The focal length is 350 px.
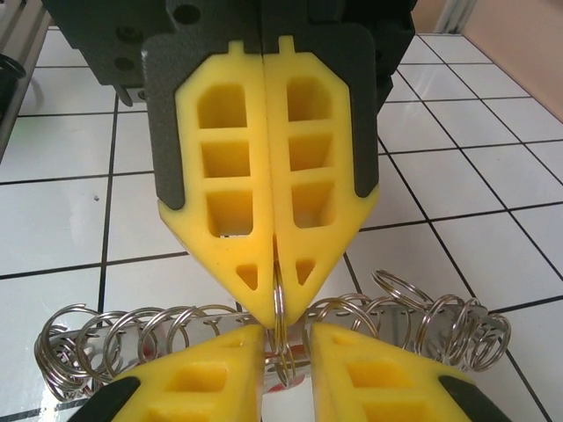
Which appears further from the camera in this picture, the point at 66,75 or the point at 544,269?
the point at 66,75

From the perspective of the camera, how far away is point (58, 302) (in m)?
0.253

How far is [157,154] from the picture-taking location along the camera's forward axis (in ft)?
0.255

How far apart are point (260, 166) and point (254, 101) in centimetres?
1.5

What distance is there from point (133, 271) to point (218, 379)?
0.758 ft

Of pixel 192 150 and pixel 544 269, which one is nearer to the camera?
pixel 192 150

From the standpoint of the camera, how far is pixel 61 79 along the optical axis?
1.374 feet

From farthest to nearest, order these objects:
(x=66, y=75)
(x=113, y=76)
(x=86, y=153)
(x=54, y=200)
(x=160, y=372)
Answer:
(x=66, y=75)
(x=86, y=153)
(x=54, y=200)
(x=113, y=76)
(x=160, y=372)

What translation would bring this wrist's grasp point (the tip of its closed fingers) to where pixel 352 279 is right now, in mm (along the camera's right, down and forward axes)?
(58, 21, 203)

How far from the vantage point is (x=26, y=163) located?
13.02 inches

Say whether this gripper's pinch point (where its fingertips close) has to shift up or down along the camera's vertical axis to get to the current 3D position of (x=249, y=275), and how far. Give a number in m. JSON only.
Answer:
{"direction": "up", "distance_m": 0.020}

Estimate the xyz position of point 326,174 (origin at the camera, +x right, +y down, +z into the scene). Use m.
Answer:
(0.011, -0.009, 0.082)

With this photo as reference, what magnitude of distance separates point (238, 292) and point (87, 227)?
26.6 centimetres

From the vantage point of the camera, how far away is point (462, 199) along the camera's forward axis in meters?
0.374

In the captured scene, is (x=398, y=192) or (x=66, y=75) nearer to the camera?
(x=398, y=192)

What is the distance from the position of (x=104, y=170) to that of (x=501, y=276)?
0.389m

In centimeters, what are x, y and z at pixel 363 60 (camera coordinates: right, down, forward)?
(2.0, -3.7, 8.2)

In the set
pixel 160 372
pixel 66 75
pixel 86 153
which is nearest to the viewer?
pixel 160 372

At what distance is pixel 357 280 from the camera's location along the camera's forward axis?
0.296m

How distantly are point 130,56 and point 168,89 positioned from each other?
35 mm

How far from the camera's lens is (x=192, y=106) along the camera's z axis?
3.07 inches

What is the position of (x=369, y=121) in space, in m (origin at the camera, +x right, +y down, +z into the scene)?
(0.021, -0.022, 0.083)

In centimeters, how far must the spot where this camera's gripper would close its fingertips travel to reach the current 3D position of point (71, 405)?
19.9

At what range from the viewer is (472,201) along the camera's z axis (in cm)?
37.3

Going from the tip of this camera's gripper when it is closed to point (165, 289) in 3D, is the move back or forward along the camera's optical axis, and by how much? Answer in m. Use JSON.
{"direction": "forward", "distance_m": 0.177}

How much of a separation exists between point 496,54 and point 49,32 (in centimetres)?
72.7

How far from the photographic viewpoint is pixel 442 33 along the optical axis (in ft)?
2.124
